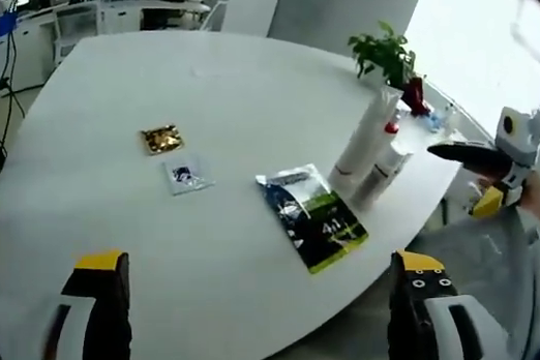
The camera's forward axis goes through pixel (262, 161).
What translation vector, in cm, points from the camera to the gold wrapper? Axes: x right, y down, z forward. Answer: (-15.5, -2.8, 33.3)
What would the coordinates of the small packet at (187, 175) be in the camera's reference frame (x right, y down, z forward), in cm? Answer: (-10.1, 2.6, 29.5)
